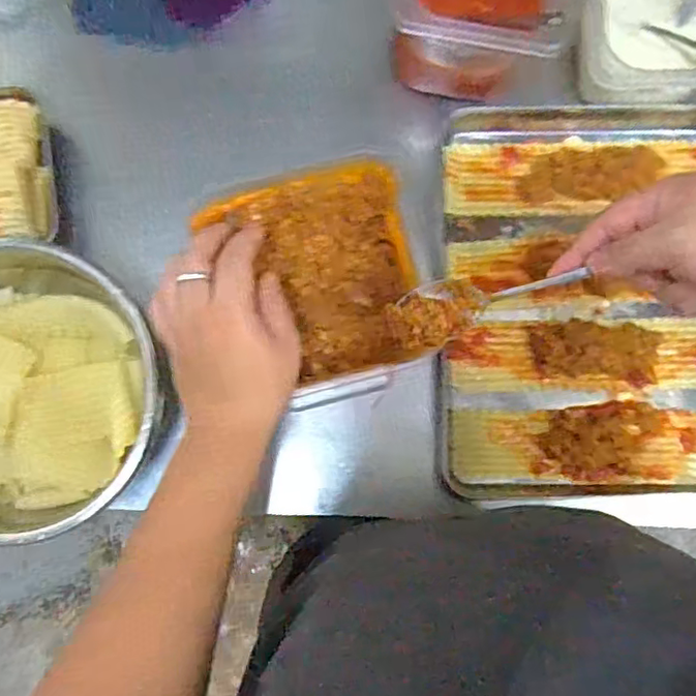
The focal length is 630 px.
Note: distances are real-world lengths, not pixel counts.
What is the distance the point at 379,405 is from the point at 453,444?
9.0 centimetres

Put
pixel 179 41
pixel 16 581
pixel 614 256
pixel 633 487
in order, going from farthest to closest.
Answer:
pixel 16 581 > pixel 179 41 > pixel 633 487 > pixel 614 256

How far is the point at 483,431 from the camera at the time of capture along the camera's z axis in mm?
654

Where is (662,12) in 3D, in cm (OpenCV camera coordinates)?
(30.3, -32.0, 67.5)

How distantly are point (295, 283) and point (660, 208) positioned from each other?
0.273m

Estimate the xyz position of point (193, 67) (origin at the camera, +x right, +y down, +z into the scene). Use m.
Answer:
(-0.176, -0.310, 0.735)

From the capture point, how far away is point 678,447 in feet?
2.145

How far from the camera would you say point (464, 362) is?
65.7 cm

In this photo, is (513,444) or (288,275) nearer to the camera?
(288,275)

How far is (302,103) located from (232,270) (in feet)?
1.302

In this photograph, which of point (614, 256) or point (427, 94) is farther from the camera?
point (427, 94)

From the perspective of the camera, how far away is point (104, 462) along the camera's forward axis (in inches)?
23.40

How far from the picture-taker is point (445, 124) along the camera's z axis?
703 mm

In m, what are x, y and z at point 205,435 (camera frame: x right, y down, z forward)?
(-0.097, 0.060, 0.414)

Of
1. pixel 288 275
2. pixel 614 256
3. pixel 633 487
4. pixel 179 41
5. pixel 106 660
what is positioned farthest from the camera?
pixel 179 41

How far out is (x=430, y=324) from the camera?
456mm

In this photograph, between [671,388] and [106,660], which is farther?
[671,388]

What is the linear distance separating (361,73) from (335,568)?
21.93 inches

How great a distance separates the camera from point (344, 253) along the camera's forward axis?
546 millimetres

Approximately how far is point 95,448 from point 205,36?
466mm

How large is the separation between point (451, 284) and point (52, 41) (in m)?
0.532

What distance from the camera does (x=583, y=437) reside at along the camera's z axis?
647mm

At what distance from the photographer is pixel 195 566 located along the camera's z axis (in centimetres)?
38.1
